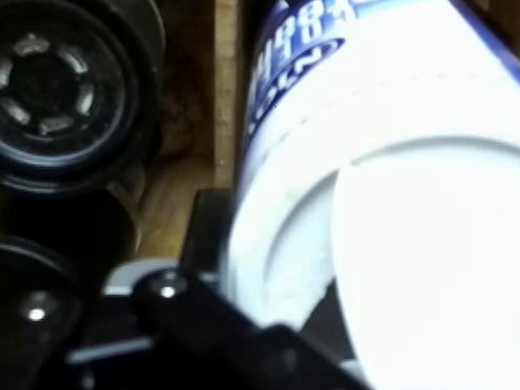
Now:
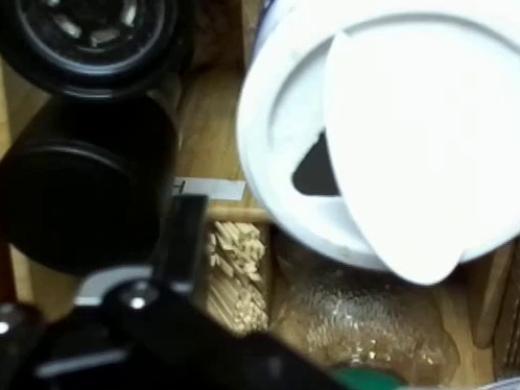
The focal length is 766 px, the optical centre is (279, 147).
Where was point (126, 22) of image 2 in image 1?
[82, 110]
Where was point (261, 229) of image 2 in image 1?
hidden
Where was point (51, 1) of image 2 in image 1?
out of view
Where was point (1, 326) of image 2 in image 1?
on the gripper
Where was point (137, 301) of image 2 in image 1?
on the gripper
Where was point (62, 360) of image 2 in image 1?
on the gripper
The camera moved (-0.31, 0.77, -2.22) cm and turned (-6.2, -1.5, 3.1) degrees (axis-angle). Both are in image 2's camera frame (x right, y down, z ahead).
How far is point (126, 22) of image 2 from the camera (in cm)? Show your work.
Same point in image 1: (82, 110)
Lens distortion: small
Without the rotation = (82, 110) rotated by (6.2, 1.5, -3.1) degrees = (97, 37)
Disparity in x = 97 - 126 = -29 px
Pixels from centre = 97 - 279 = -182 px
Depth = (focal length * move right - pixels from centre * move ahead) / disparity = (766 * (-0.31) - (-182) * (-2.22)) / (-29) = (-237.46 - 404.04) / (-29) = -641.5 / (-29) = 22.1 cm
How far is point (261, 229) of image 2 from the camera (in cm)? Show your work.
Same point in image 1: hidden, so can't triangulate
Depth by eye ≈ 31.8 cm
